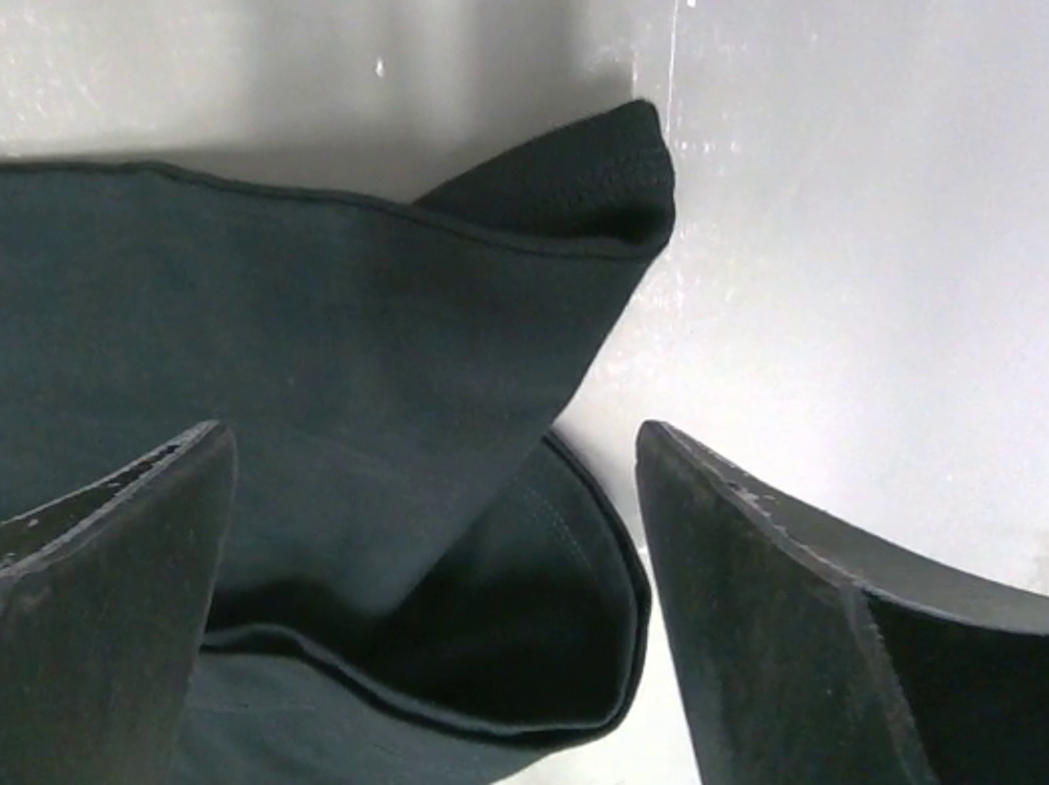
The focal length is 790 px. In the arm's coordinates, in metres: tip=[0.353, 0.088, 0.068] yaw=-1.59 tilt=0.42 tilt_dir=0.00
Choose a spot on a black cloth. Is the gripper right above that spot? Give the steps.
Black cloth: pixel (428, 614)
Spot straight below the gripper: (437, 340)
Gap right in the image ≈ -0.002 m
Gap up in the image ≈ -0.094 m
Image right, in the arm's axes = (cos(yaw), sin(yaw)) = (cos(-1.59), sin(-1.59)) = (-0.019, -1.000)
Image up, in the arm's axes = (-sin(yaw), cos(yaw)) = (1.000, -0.019)
Move = gap right × image right + gap up × image up = -0.002 × (-0.019, -1.000) + (-0.094) × (1.000, -0.019) = (-0.094, 0.004) m
New position = tip + move = (0.353, 0.088) + (-0.094, 0.004) = (0.259, 0.092) m
Length of the move = √((-0.094)² + 0.004²) = 0.094 m
Lined up (within 0.02 m)? 0.094 ≥ 0.02, so no
